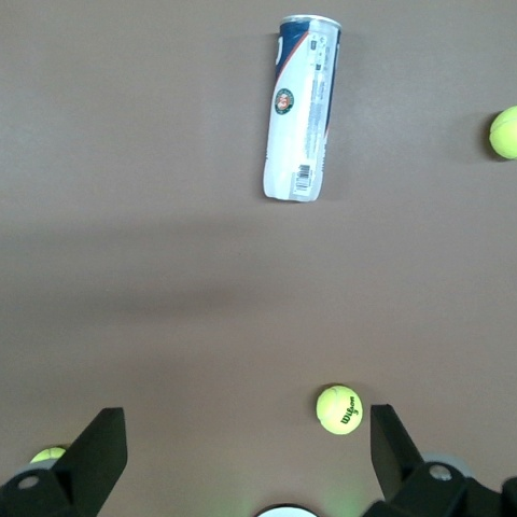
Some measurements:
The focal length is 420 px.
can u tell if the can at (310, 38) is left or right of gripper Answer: It's right for the can.
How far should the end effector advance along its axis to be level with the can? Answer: The can is 339 millimetres ahead.
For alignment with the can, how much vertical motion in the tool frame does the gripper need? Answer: Should be 274 millimetres up.
